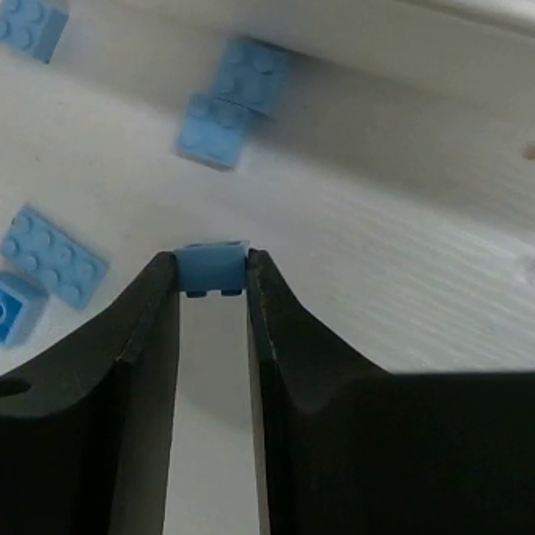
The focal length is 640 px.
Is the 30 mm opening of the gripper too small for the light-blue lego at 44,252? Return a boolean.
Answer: False
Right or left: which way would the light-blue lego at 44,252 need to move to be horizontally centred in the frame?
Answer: Right
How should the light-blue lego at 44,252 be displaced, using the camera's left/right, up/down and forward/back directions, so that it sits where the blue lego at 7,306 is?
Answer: 8 mm to the left / 14 mm down / 7 mm back
